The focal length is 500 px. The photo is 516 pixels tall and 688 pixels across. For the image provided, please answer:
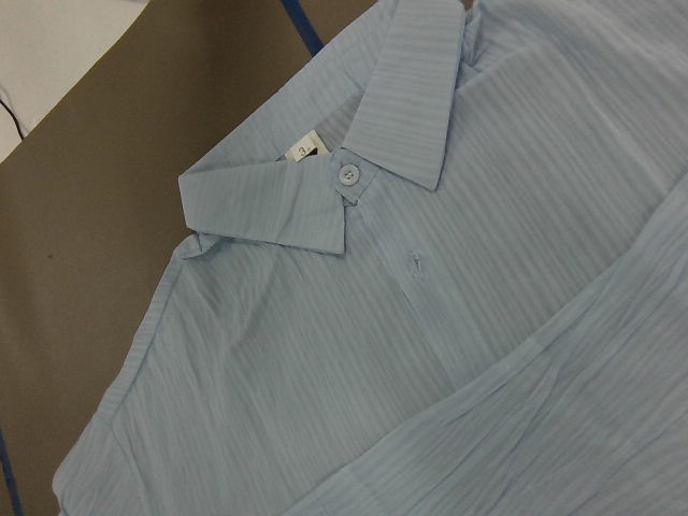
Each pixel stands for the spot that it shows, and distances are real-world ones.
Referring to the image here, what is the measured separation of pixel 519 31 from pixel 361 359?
196 millimetres

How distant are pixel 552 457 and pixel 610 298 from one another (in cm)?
8.0

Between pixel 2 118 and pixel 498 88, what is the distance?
2.075 ft

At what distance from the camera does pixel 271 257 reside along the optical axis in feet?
1.033

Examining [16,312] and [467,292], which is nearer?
[467,292]

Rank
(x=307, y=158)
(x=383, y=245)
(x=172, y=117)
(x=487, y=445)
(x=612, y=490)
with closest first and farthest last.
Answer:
(x=612, y=490) < (x=487, y=445) < (x=383, y=245) < (x=307, y=158) < (x=172, y=117)

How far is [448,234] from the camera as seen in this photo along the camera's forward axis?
0.268 m

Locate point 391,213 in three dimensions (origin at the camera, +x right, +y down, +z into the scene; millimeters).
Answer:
(26, -24, 282)

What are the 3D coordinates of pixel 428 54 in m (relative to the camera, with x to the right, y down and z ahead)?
(0.047, -0.114, 0.280)

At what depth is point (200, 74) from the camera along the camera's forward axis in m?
0.356

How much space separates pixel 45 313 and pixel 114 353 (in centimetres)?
8.6

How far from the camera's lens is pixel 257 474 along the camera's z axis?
1.000 ft

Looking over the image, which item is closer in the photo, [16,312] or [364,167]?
[364,167]

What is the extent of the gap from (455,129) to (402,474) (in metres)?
0.188

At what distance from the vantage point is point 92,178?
1.292 ft

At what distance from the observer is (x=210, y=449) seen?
322 mm

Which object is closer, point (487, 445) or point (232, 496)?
point (487, 445)

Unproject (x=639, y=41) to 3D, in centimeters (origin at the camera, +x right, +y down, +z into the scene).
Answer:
(14.1, -10.3, 23.7)

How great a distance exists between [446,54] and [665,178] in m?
0.128

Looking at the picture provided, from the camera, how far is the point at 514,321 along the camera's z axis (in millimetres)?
250

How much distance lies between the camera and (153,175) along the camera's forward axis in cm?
36.7

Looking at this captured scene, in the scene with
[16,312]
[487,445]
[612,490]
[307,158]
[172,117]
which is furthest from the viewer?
[16,312]

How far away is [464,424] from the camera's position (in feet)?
0.835
